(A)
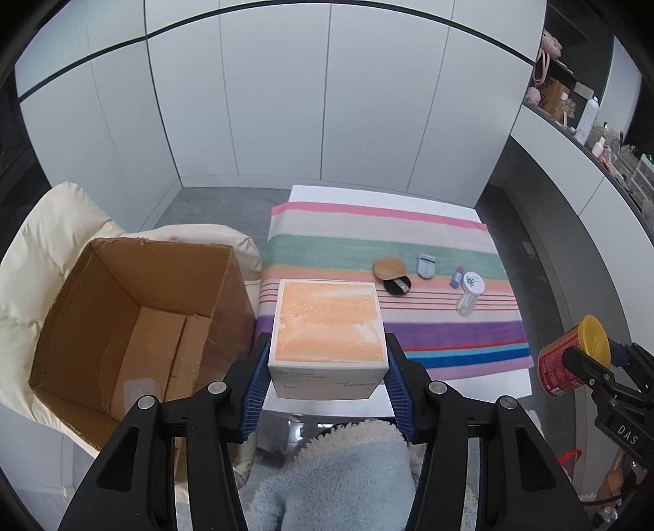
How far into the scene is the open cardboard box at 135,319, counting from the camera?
About 43 cm.
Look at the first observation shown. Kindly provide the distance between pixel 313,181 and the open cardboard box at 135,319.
About 110 cm.
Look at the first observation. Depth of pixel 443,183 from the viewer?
About 117 cm.
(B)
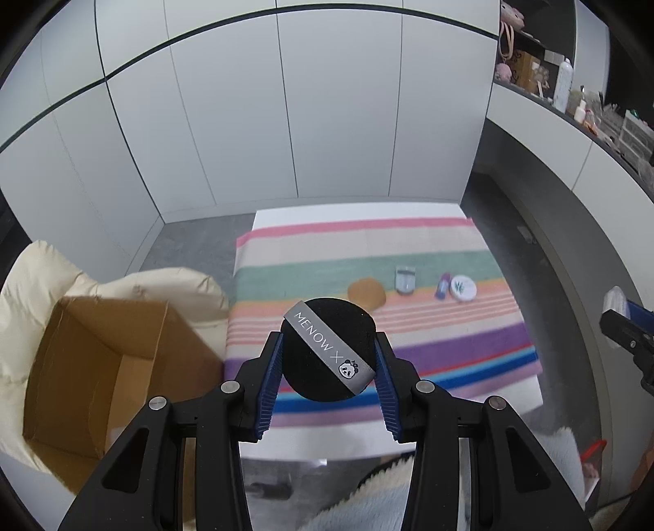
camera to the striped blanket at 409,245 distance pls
About 51 cm.
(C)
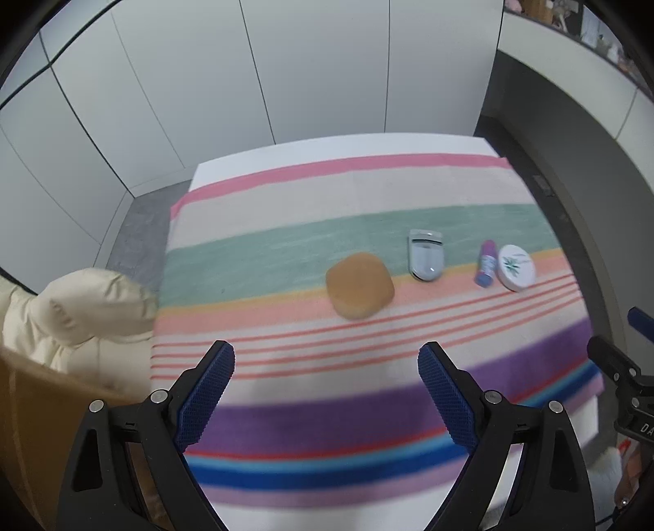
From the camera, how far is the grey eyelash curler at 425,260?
About 24 cm.
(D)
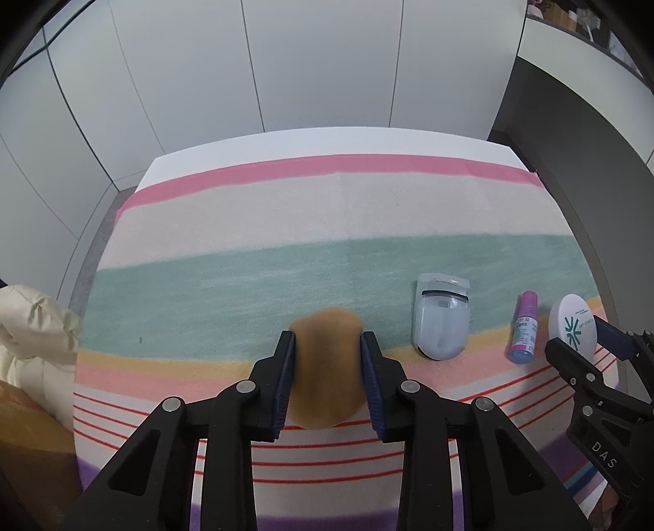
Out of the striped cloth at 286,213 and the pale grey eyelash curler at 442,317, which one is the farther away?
The striped cloth.
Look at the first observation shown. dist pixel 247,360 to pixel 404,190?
About 135 cm.
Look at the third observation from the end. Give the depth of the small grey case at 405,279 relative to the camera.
About 44 cm.
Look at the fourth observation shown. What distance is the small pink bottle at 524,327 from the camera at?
About 14 cm.
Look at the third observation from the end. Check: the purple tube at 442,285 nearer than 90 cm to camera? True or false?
True.
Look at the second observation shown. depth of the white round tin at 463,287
About 42 cm.
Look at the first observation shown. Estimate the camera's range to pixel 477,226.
About 60 cm.
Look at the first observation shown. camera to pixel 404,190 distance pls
About 126 cm.
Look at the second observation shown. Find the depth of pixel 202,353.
About 31 cm.
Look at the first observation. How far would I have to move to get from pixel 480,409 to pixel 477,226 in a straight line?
About 68 cm.
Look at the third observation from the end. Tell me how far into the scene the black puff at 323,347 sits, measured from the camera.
About 11 cm.
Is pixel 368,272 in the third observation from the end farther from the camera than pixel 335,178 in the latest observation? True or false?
True.
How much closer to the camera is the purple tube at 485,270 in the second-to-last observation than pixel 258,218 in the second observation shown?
36 cm.
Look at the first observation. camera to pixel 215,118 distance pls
About 98 cm.
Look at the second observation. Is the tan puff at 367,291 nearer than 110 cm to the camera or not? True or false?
True.
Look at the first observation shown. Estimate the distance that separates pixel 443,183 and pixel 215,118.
About 123 cm.
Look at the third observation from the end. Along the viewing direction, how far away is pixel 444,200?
About 123 cm.
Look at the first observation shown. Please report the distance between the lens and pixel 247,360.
About 9 cm.
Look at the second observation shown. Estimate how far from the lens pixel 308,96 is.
About 83 cm.
